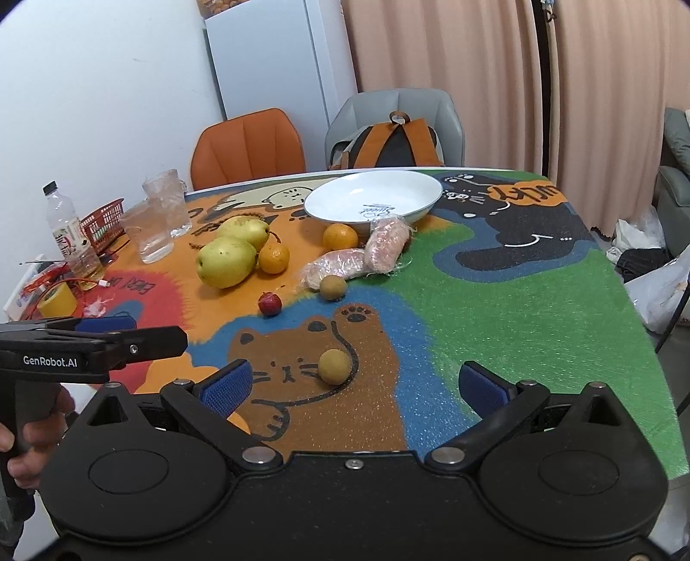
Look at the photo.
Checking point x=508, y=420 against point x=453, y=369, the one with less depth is point x=508, y=420.
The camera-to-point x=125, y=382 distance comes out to 277 millimetres.
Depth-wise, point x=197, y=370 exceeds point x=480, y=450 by 227 millimetres.
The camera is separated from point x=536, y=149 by 1399 millimetres.
